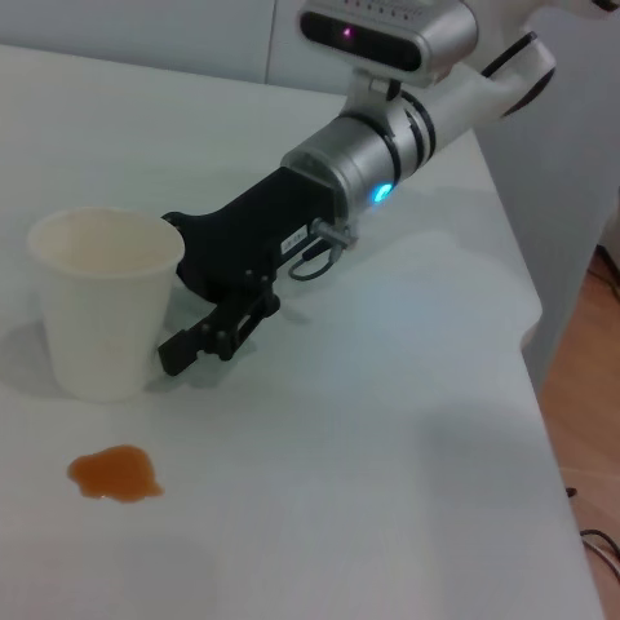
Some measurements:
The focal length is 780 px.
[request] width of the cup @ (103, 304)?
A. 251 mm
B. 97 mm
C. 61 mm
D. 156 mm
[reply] C
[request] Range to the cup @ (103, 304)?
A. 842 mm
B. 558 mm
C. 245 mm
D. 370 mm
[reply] D
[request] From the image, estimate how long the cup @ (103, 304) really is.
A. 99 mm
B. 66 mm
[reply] A
